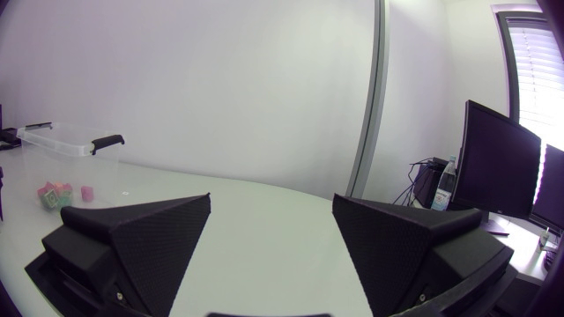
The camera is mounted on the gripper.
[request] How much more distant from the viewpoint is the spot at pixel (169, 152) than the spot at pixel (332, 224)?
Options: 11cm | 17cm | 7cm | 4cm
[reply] 17cm
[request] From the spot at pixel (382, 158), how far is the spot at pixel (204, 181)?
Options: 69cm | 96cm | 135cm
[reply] 96cm
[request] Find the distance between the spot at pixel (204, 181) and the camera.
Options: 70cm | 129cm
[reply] 70cm
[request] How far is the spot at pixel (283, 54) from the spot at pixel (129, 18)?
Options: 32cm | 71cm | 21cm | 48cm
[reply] 71cm
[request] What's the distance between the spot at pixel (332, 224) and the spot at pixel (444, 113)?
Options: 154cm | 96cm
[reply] 154cm
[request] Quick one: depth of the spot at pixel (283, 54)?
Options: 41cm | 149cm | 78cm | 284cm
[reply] 78cm
